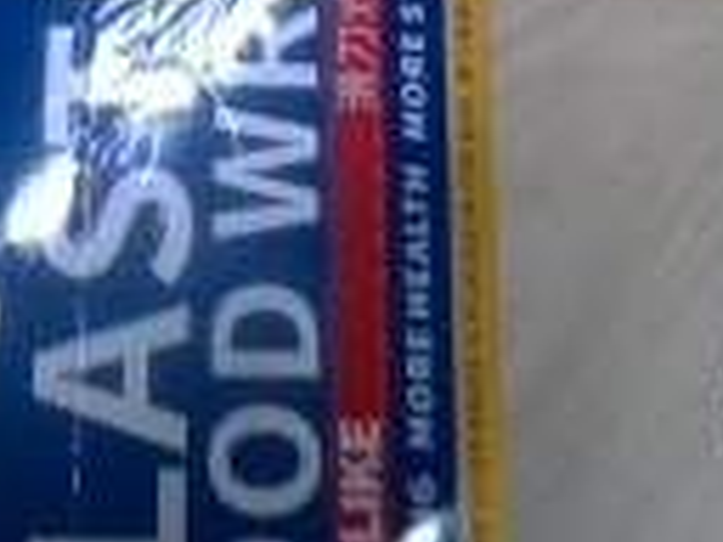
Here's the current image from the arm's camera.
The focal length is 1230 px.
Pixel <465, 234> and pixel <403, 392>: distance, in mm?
16 mm.
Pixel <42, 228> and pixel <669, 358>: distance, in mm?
102 mm.
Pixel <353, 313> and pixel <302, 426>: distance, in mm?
11 mm.
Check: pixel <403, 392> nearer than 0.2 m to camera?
Yes.
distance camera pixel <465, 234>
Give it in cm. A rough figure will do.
12 cm.
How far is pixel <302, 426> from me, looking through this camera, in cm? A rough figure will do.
11 cm.
